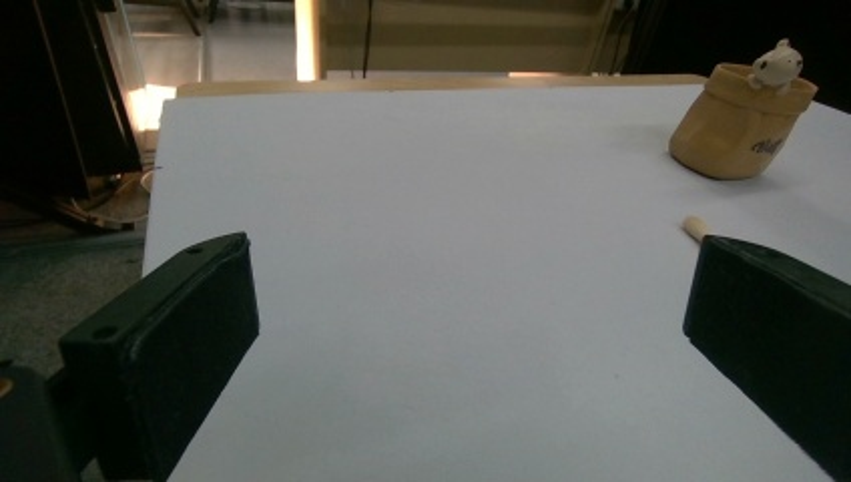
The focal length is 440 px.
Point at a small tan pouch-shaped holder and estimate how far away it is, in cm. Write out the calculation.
Position in the image: (737, 125)
Edge pixels: (701, 94), (782, 146)
Size in the image = sqrt((782 - 701)^2 + (146 - 94)^2) = 96 px
Physical size: about 7.6 cm
Depth = focal length * physical size / size in the image = 440 * 7.6 / 96 = 34.8 cm
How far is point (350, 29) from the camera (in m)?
1.490
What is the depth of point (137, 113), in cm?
138.3
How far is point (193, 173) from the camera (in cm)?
28.1
